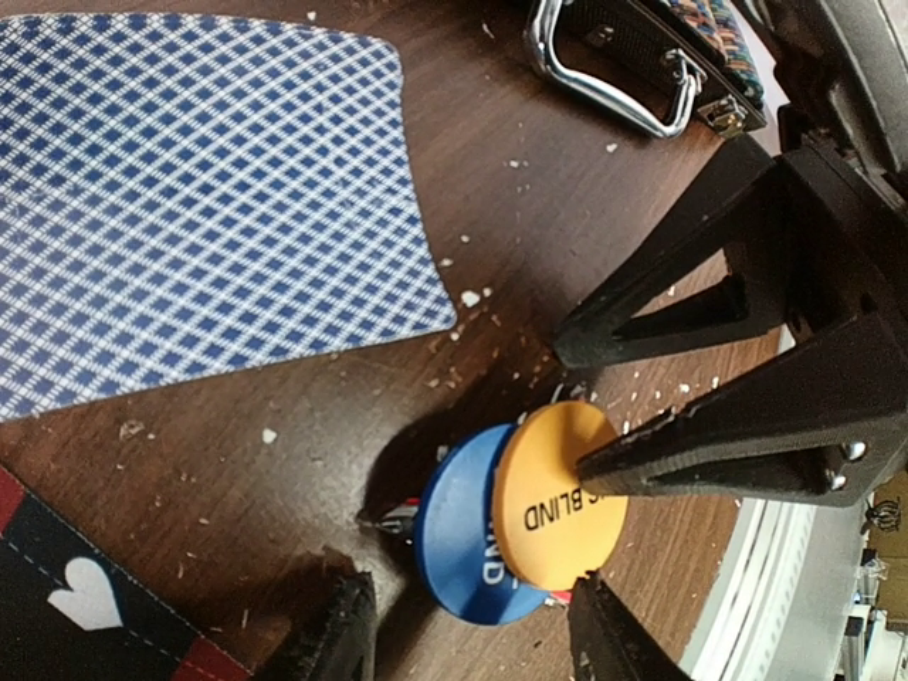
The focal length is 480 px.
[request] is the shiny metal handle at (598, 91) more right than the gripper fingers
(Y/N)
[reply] Y
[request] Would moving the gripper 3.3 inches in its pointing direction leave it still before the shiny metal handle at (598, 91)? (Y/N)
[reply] Y
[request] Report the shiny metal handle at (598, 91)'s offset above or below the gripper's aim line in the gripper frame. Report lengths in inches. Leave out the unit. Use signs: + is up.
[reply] 4.4
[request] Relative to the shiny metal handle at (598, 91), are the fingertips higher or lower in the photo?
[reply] lower
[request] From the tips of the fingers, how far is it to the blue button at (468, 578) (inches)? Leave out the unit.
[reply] 0.2
